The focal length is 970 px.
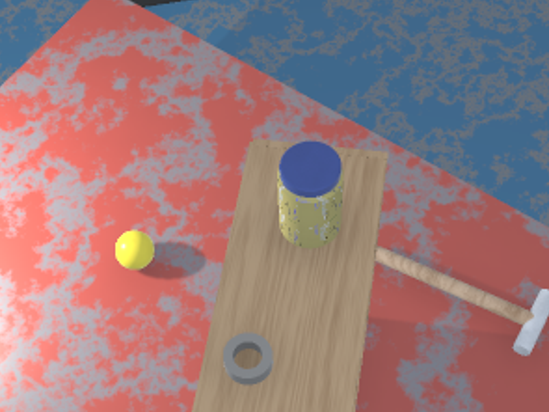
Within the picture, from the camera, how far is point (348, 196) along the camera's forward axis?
116.4 centimetres

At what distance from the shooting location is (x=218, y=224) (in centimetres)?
168.7

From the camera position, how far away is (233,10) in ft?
9.24

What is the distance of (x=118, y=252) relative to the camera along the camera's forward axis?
5.267 feet

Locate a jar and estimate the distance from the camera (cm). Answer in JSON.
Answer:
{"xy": [309, 194], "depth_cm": 103.1}

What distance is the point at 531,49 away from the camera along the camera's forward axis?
8.839 feet

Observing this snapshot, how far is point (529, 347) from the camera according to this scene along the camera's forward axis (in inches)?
59.99

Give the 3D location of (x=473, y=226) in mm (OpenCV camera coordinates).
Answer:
(331, 36, 1668)

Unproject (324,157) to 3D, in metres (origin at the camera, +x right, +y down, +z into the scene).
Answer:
(0.052, -0.051, 1.046)

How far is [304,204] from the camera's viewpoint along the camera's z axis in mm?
1042

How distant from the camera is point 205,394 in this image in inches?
40.78

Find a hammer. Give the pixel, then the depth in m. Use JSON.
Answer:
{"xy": [479, 297], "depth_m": 1.571}

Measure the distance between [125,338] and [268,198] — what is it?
52.6cm
